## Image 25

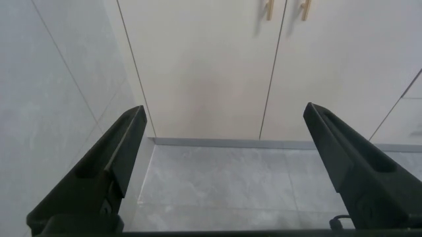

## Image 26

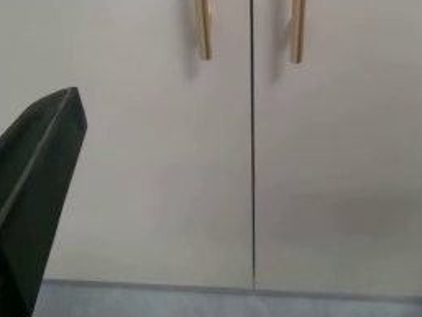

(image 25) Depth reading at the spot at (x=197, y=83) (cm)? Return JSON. {"value_cm": 61.6}
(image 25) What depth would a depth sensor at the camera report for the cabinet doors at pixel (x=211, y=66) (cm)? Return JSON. {"value_cm": 57.6}
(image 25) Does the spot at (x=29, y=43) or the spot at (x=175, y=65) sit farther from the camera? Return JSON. {"value": "spot at (x=175, y=65)"}
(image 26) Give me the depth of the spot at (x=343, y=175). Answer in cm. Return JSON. {"value_cm": 55.9}
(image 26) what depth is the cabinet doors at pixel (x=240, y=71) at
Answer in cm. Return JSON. {"value_cm": 46.9}
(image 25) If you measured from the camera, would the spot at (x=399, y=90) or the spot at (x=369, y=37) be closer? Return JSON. {"value": "spot at (x=369, y=37)"}
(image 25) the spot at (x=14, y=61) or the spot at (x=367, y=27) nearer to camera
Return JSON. {"value": "spot at (x=14, y=61)"}
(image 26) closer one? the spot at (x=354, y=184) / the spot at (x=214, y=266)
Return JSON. {"value": "spot at (x=354, y=184)"}
